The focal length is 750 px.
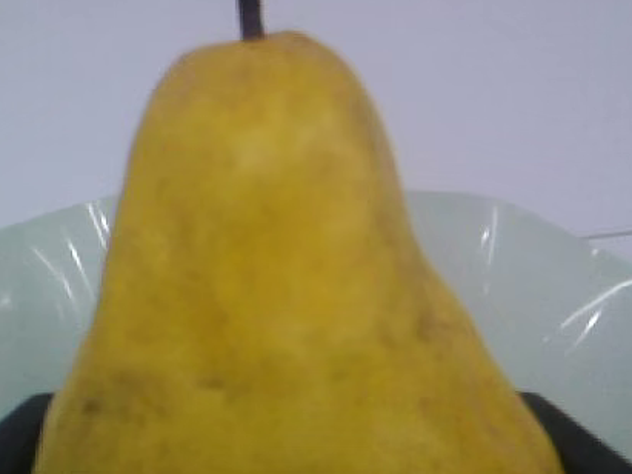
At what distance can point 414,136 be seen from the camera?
1.086 ft

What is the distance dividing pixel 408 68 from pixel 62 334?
0.852 feet

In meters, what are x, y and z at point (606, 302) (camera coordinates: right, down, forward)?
(0.066, 0.015, 0.178)

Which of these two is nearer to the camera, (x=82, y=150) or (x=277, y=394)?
(x=277, y=394)

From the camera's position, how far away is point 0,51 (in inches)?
14.73

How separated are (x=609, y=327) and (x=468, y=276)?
33mm

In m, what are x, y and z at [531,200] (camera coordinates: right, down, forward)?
(0.082, -0.014, 0.295)

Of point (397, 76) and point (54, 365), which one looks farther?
point (397, 76)

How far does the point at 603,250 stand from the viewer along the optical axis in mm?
274

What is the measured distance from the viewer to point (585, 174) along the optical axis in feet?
1.028

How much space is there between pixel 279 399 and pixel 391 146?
9.86 inches

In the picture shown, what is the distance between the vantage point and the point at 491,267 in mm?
187

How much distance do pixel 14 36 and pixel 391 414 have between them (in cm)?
37.3

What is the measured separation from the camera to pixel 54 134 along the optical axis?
314 millimetres

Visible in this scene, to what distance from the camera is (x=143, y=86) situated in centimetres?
35.3

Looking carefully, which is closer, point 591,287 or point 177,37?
point 591,287

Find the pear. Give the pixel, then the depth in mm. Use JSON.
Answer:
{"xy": [300, 397], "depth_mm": 75}

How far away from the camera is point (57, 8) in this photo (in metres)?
0.421
